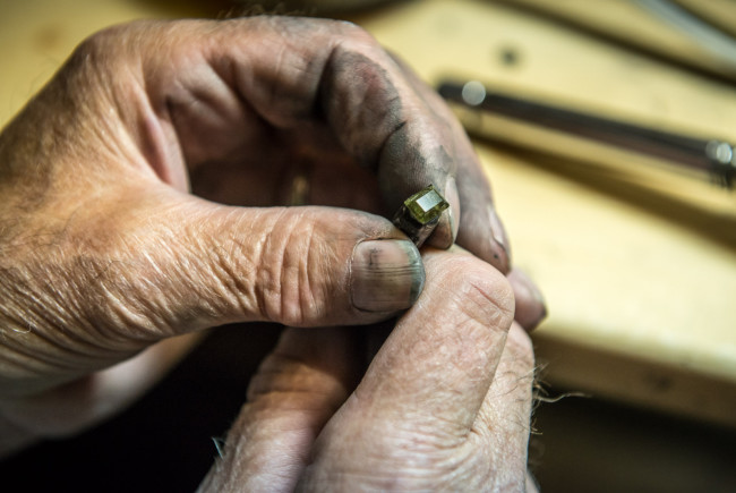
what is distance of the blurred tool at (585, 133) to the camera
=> around 25.0 cm
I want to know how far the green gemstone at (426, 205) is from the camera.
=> around 15.9 cm
